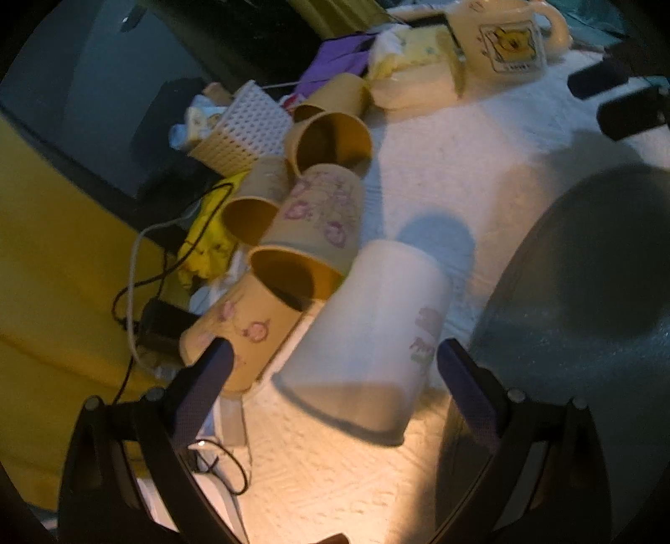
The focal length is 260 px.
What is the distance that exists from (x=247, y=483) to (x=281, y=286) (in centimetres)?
17.7

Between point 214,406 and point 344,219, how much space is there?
0.615ft

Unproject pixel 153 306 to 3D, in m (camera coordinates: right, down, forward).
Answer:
(-0.165, 0.032, 0.192)

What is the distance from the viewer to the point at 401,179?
0.193 meters

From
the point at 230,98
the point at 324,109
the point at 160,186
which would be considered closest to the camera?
the point at 324,109

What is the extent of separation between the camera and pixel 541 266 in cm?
10.5

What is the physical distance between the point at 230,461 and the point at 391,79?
39.2 cm

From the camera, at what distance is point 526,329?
0.100 m

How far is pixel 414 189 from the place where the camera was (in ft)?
0.597

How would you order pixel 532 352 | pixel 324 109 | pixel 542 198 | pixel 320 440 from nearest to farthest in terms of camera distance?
1. pixel 532 352
2. pixel 542 198
3. pixel 320 440
4. pixel 324 109

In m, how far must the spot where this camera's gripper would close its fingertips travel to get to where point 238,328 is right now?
0.071

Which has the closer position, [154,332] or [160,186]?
[154,332]

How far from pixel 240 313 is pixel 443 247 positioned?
0.139 m

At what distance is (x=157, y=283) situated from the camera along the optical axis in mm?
221

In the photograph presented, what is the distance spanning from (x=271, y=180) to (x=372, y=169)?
0.092 meters

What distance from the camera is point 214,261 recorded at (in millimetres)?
239

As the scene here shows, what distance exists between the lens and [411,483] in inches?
3.94

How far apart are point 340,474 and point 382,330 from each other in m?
0.112

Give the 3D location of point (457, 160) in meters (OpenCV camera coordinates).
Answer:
(0.095, -0.084, 0.166)

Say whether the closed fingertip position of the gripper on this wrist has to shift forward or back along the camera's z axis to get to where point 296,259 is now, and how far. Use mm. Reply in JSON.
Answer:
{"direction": "forward", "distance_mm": 39}

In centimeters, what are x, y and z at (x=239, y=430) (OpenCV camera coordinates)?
(-8.2, 14.0, 18.1)

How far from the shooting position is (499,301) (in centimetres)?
11.5

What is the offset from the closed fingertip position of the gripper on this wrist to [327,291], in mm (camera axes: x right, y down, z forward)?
(-4, -20, 54)

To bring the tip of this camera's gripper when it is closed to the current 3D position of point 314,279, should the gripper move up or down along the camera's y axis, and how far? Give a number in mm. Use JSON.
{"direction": "up", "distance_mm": 29}

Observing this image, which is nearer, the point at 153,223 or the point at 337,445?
the point at 337,445

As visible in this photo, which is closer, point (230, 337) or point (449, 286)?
point (449, 286)

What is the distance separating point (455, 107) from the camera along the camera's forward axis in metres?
0.186
